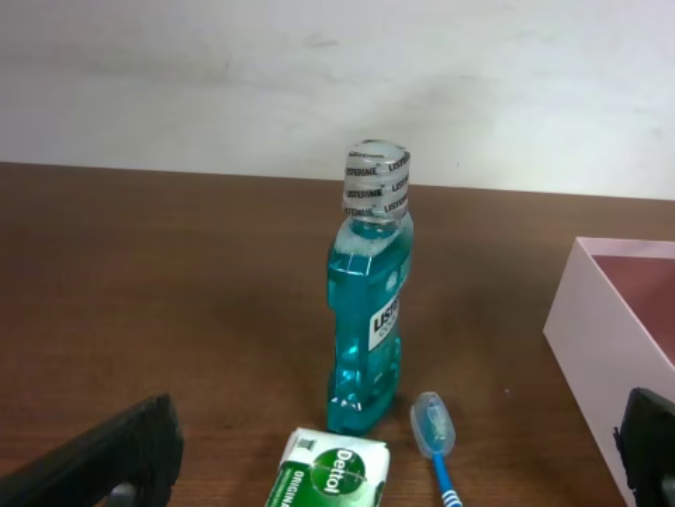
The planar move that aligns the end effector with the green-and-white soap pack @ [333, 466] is 3.6cm left and 12.6cm down.
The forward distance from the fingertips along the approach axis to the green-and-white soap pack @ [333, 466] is 8.9cm.
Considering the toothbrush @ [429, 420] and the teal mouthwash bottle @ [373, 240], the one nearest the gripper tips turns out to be the teal mouthwash bottle.
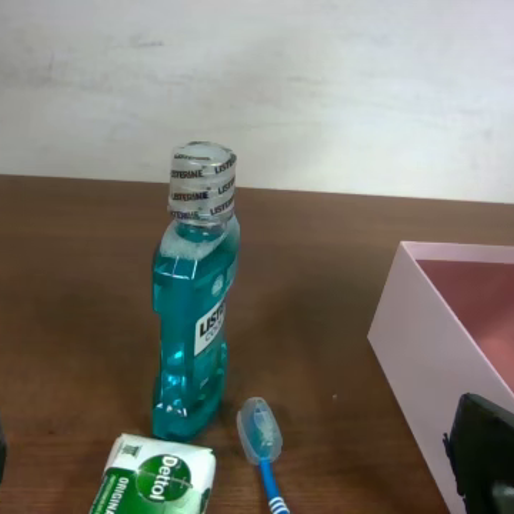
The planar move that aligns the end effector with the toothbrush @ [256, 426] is 1.5cm right and 13.9cm down.
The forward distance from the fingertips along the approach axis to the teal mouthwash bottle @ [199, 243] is 13.4cm.
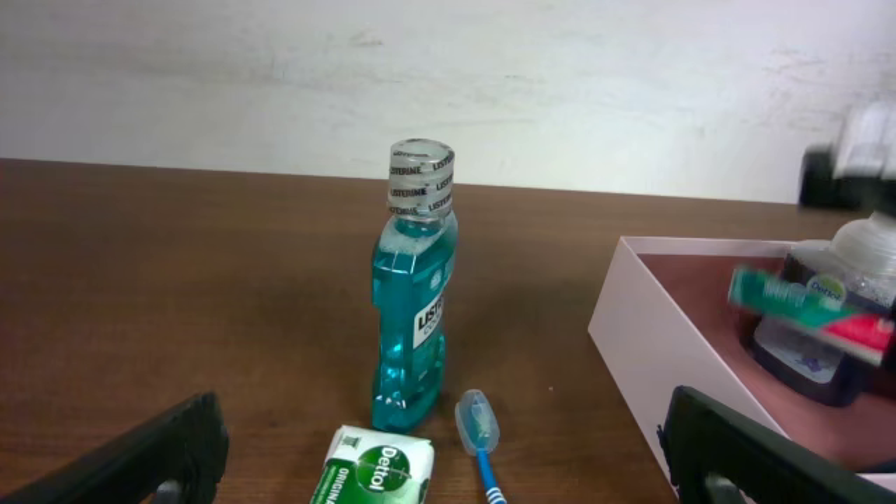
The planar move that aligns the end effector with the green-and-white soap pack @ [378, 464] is 3.6cm left and 12.6cm down.
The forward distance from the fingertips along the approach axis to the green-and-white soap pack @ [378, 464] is 8.9cm.
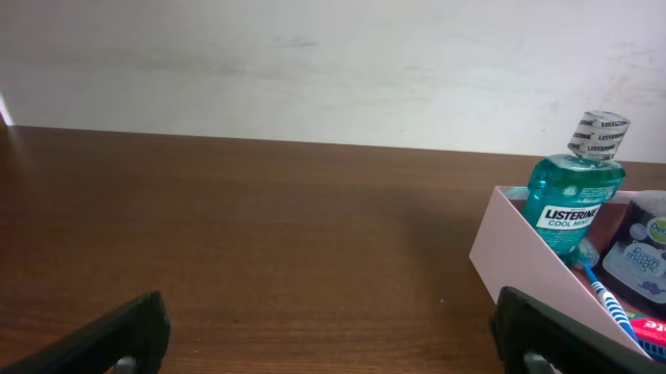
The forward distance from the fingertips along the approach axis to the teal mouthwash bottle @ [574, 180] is 18.2cm.
